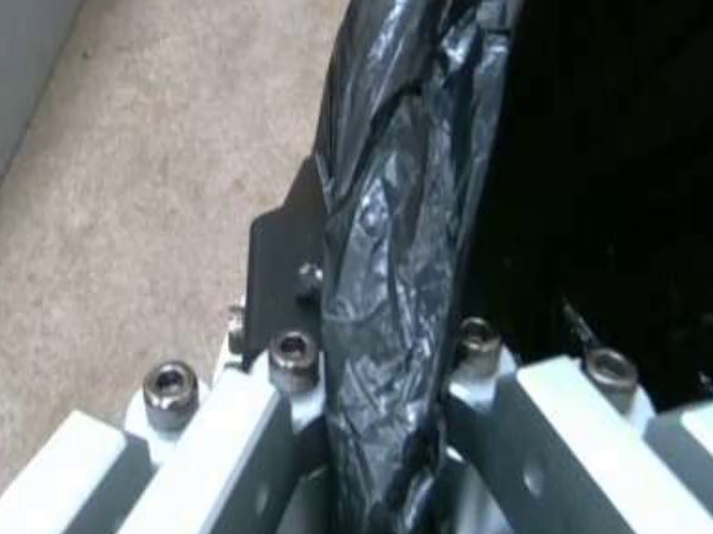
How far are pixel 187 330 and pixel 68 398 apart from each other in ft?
0.351

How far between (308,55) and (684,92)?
0.578 m

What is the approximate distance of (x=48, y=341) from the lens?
1.633 ft

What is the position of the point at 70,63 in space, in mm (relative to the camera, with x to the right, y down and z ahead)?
(-362, -193, 708)

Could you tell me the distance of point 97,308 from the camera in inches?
20.44

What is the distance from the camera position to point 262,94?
2.274ft

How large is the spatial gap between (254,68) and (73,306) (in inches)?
12.62

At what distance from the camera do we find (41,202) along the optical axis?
582mm

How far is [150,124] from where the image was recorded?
65.5cm

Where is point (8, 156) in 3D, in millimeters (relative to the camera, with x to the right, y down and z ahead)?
(-377, -88, 598)

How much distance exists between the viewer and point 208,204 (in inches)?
23.36

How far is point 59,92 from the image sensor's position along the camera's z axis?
675 mm

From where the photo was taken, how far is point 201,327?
0.515 metres

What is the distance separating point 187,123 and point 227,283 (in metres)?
0.189

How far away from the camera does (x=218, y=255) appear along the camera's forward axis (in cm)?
55.9

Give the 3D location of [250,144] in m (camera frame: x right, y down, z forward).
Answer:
(-0.116, -0.100, 0.644)

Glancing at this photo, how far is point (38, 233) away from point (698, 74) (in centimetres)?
55.5
